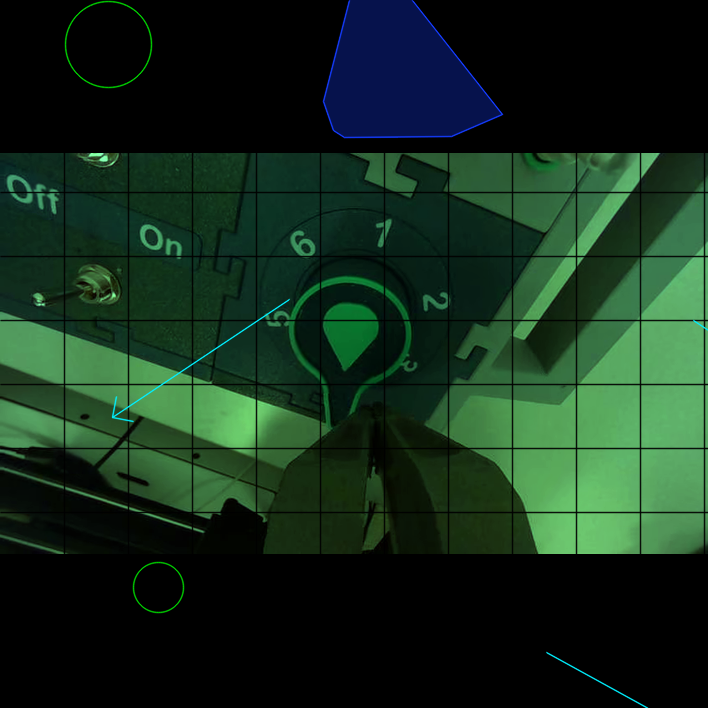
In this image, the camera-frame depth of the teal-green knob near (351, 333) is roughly 11.7 centimeters.
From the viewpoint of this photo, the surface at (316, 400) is 16.0 centimeters away.
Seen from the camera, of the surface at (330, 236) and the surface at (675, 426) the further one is the surface at (675, 426).
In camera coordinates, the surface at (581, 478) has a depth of 28.8 centimeters.
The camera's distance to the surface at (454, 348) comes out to 13.9 centimeters.
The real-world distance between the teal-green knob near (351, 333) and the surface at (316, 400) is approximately 5.4 centimeters.
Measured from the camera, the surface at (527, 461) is 28.5 centimeters away.
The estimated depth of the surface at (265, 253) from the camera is 12.7 centimeters.
